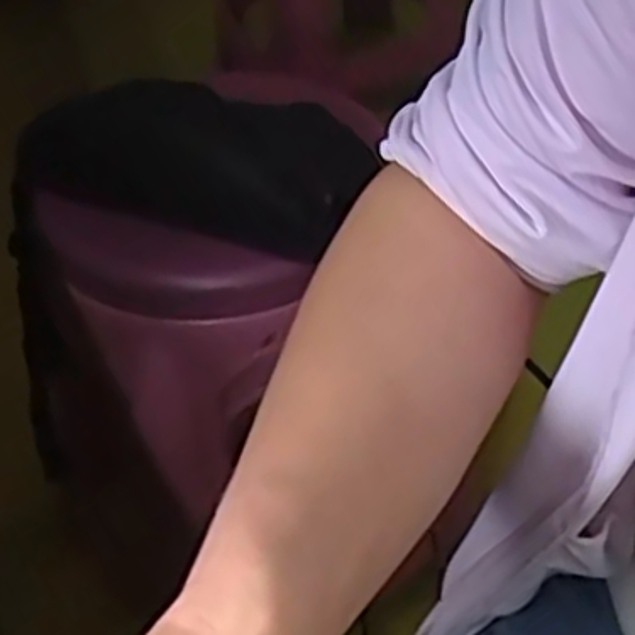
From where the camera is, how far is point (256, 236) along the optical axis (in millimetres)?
785

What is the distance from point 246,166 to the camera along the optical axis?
76.1cm

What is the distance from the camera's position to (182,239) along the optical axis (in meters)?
0.750

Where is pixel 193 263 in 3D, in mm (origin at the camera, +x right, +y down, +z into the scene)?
(-86, -39, 745)

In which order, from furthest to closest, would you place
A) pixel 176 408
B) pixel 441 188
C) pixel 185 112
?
1. pixel 176 408
2. pixel 185 112
3. pixel 441 188

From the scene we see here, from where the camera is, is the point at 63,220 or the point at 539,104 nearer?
the point at 539,104

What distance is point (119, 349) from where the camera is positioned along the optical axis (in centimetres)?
81.2

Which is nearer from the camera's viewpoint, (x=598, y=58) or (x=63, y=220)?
(x=598, y=58)

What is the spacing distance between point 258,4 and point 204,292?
3.623ft

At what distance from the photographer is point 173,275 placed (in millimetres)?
742

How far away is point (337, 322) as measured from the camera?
0.328 m

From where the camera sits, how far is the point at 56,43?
1.773m

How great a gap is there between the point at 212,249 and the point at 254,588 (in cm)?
53.2

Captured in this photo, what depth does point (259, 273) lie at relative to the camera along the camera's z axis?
0.743 m

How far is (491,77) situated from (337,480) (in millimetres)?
130

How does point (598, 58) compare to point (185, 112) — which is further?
point (185, 112)

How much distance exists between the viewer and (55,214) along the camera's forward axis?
739mm

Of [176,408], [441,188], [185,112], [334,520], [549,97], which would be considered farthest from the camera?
[176,408]

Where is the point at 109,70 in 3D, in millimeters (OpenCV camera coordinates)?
(-363, -432, 1837)

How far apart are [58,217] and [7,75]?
3.579 ft

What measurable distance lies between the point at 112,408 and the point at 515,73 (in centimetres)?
64.8

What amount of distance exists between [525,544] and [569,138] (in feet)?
0.579

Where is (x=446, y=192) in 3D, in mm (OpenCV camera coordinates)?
(42, -41, 341)
